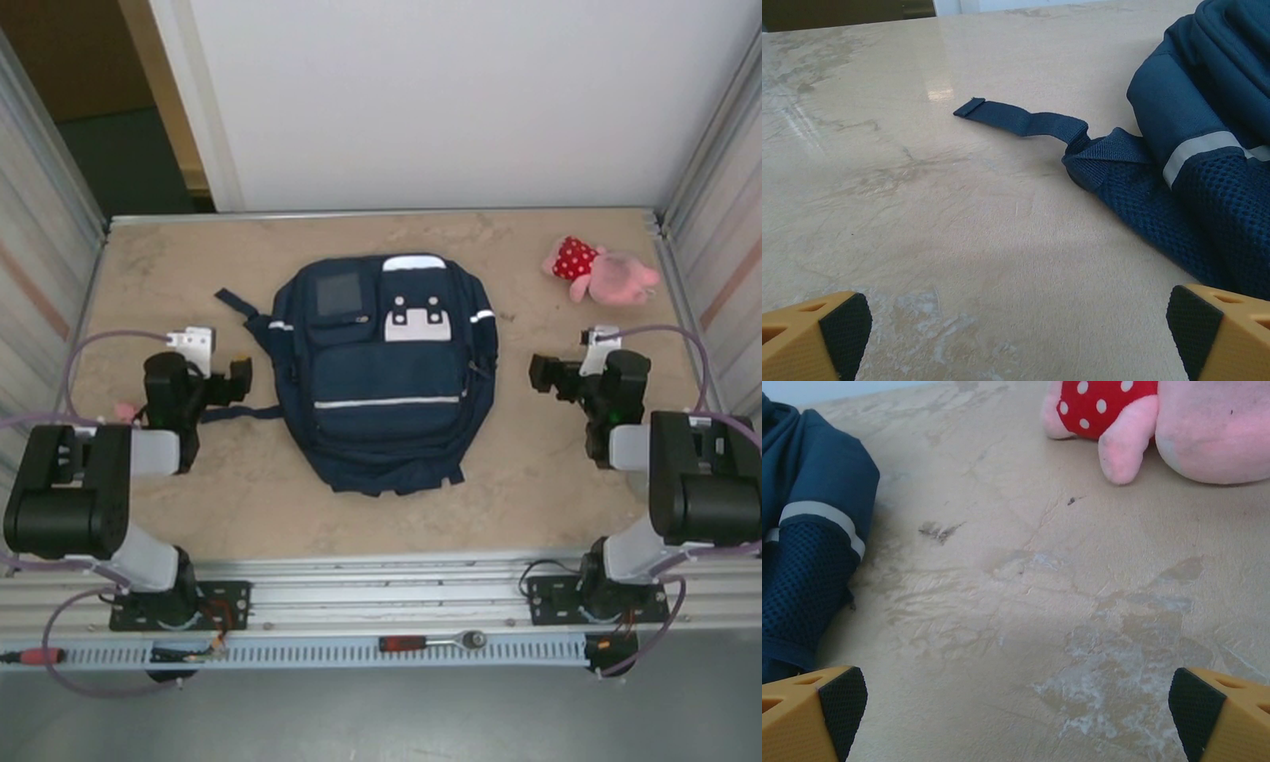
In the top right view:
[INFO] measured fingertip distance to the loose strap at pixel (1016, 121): 0.16 metres
